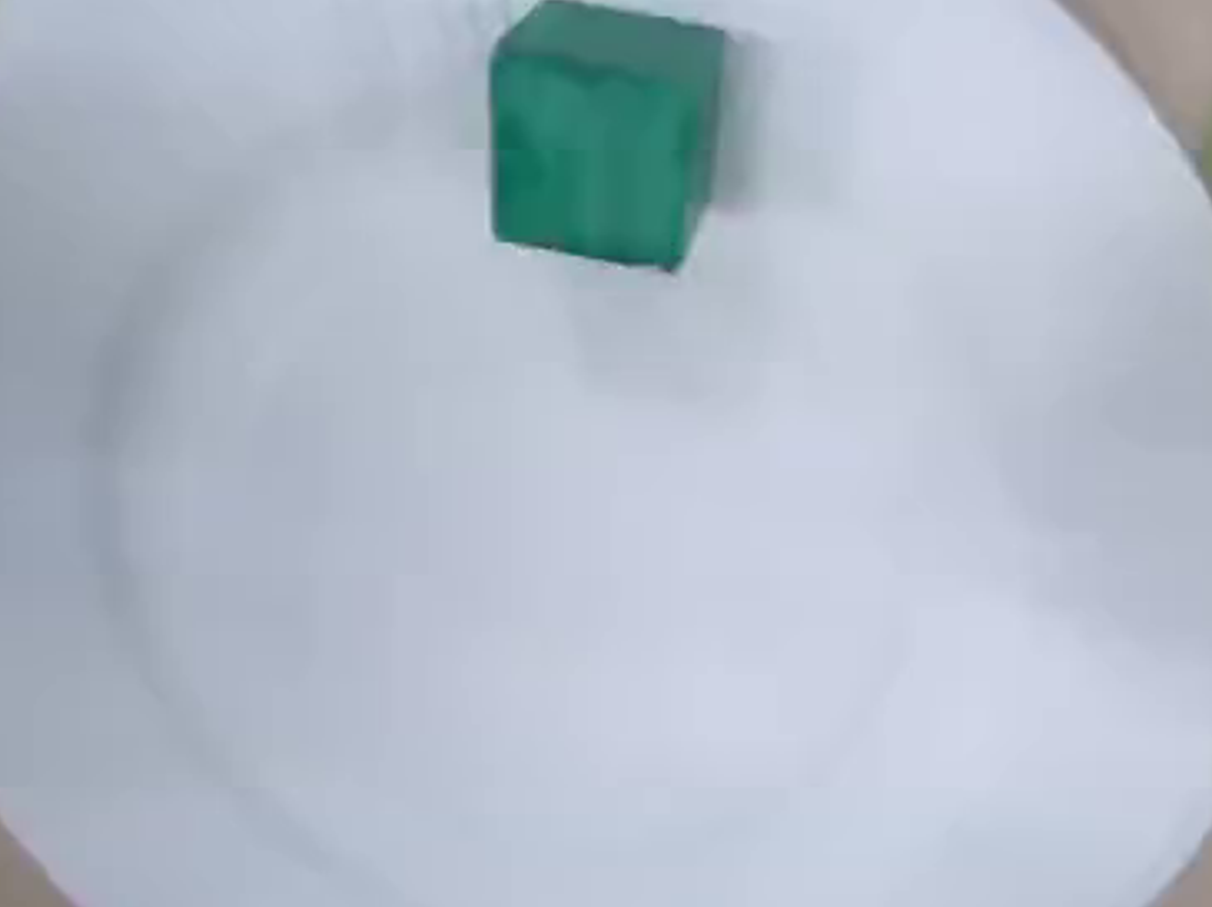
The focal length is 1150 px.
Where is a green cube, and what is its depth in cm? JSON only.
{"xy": [602, 131], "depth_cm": 10.9}
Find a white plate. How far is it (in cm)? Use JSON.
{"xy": [273, 666], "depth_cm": 17.2}
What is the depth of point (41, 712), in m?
0.173
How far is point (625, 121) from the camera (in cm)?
10.9
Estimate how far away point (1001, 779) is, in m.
0.157
